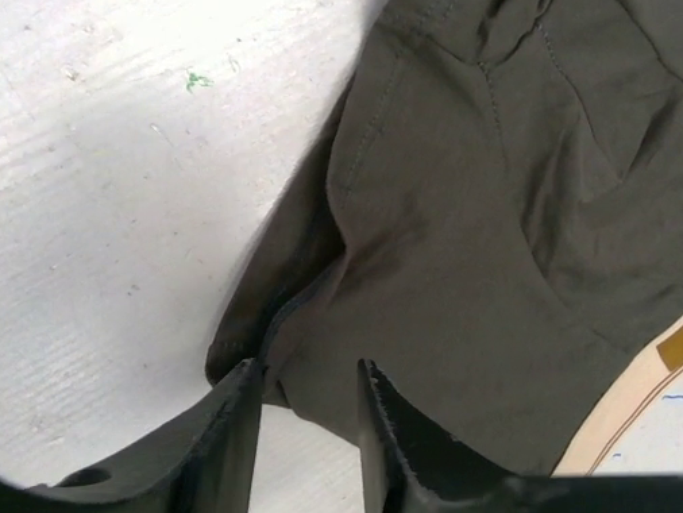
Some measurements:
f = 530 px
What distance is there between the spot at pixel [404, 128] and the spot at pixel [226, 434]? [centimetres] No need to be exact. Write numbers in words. thirteen centimetres
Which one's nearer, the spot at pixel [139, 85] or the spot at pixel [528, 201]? the spot at pixel [139, 85]
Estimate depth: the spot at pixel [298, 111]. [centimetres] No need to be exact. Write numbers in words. seventeen centimetres
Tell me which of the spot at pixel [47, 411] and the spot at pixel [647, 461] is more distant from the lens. the spot at pixel [647, 461]
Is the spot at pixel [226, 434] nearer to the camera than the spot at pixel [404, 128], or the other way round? the spot at pixel [226, 434]
